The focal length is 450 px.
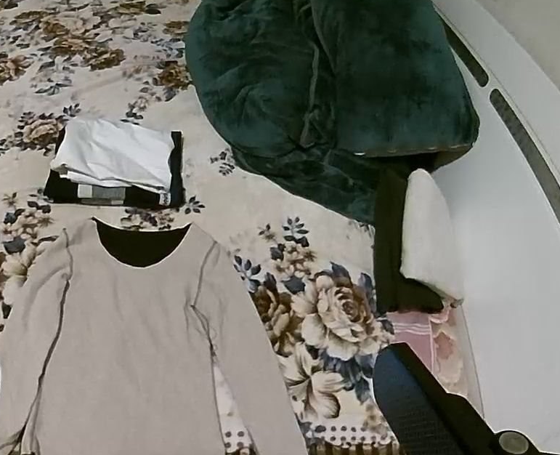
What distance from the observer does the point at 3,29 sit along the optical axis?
1116mm

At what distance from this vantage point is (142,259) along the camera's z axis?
28.87 inches

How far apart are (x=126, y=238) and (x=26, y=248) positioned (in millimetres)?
180

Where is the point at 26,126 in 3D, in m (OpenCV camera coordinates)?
(-0.560, -0.230, 0.877)

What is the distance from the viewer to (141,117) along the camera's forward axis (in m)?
0.957

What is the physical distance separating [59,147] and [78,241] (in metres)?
0.255

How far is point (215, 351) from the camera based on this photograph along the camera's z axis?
0.666m

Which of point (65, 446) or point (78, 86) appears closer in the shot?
point (65, 446)

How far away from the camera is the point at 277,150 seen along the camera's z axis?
90.1 centimetres

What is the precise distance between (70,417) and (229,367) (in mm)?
247

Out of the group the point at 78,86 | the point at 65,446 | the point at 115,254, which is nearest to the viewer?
the point at 65,446

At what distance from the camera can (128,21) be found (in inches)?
47.87

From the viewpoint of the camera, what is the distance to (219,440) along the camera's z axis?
0.584 metres

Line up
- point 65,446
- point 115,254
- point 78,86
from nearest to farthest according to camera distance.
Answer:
point 65,446 < point 115,254 < point 78,86

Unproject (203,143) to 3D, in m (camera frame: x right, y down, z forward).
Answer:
(-0.161, -0.178, 0.936)

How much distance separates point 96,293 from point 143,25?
90.5 cm

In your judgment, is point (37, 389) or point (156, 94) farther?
point (156, 94)

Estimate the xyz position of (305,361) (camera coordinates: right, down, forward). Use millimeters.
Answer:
(45, 210, 691)

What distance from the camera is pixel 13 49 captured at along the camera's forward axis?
1.053 metres

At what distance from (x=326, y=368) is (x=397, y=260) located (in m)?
0.239

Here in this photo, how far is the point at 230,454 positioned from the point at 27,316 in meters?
0.377

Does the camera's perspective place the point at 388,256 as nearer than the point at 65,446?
No

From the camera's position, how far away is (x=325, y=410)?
0.647 m
